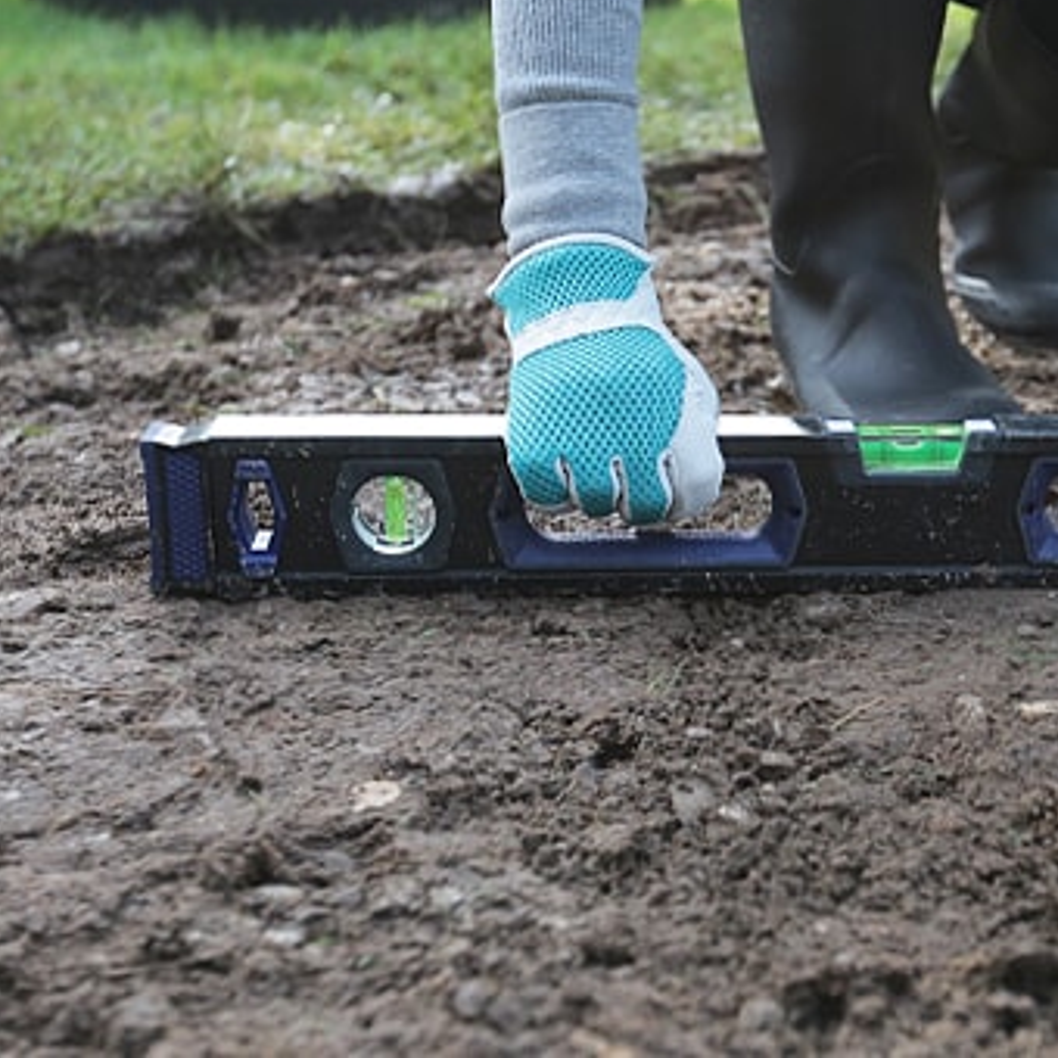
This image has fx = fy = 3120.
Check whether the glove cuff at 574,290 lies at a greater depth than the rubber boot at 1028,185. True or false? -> false
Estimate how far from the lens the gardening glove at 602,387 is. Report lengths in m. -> 1.261 metres
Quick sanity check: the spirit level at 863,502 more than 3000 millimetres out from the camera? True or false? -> false
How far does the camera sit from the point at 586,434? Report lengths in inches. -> 49.8 inches
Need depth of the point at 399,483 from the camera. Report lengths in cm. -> 133.5 centimetres
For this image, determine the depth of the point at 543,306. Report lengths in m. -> 1.284 metres
